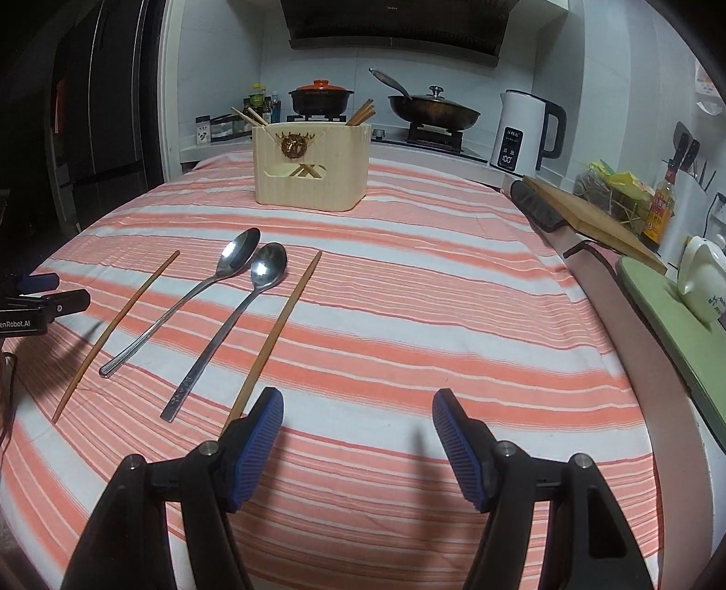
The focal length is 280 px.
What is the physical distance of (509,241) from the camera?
0.350 metres

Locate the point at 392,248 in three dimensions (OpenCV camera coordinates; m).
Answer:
(0.032, -0.051, 0.308)

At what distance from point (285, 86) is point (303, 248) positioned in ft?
4.163

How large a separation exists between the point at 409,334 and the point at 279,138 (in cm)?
31.6

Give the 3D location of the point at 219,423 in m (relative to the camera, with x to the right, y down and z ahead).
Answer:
(-0.079, 0.070, 0.130)

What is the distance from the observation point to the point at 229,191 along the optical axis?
1.502 ft

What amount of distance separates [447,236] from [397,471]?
0.955ft

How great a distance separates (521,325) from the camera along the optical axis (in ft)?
0.716

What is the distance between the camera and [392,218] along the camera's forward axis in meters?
0.379

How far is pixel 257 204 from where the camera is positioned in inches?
15.83

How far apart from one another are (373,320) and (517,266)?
20.5 cm

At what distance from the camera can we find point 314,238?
0.312 meters

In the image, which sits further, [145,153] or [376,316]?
[145,153]

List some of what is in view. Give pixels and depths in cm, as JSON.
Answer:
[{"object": "cream utensil holder", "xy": [311, 168], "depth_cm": 35.6}, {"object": "desk", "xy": [454, 292], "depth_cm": 24.9}]

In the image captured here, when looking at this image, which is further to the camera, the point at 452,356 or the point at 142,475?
the point at 452,356

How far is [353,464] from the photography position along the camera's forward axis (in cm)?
12.3

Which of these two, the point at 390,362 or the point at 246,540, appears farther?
the point at 390,362

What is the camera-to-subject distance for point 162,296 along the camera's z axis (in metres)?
0.213
